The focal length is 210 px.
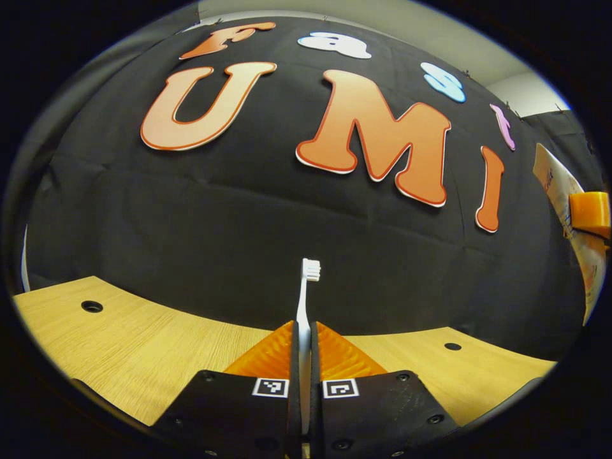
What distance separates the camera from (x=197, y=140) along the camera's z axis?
35.9cm

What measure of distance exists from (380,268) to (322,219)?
0.188 m

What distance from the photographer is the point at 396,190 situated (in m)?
0.431

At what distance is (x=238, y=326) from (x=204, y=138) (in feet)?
1.589

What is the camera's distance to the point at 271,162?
0.388 metres

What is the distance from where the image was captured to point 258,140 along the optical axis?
380mm

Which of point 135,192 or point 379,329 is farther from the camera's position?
point 379,329

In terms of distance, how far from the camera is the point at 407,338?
0.435 metres

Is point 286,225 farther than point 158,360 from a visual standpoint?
Yes

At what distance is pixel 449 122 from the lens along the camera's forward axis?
17.22 inches

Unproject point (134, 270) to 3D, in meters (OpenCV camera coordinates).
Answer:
(-0.413, 0.109, 0.350)

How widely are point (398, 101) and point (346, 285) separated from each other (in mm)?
574

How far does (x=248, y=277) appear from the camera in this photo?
1.304 feet

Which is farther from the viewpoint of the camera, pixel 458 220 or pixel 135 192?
pixel 458 220

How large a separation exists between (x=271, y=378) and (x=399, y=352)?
460mm

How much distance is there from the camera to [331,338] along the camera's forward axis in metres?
0.109

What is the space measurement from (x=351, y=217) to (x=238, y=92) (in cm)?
43.2

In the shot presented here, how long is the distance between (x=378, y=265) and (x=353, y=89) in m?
0.502

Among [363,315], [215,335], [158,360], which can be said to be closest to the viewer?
[158,360]

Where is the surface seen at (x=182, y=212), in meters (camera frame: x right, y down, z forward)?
(-0.258, -0.041, 0.368)

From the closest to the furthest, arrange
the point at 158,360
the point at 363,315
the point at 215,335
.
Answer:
the point at 158,360
the point at 215,335
the point at 363,315

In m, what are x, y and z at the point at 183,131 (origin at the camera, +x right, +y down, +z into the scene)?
(-0.277, -0.257, 0.352)

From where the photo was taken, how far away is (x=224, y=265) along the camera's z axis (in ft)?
1.274
